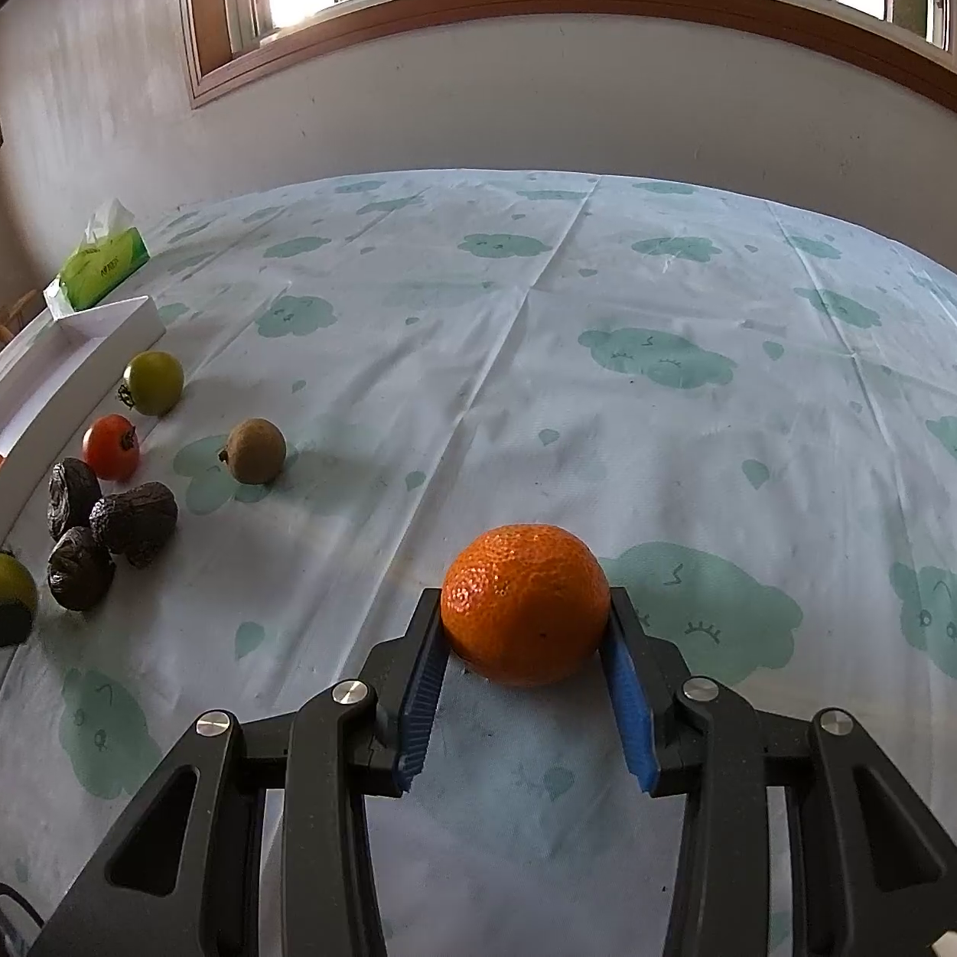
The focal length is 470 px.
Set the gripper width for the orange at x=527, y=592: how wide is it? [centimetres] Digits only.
3.8
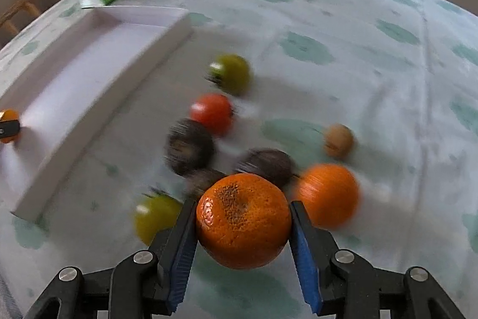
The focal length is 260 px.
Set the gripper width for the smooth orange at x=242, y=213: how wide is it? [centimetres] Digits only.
3.8
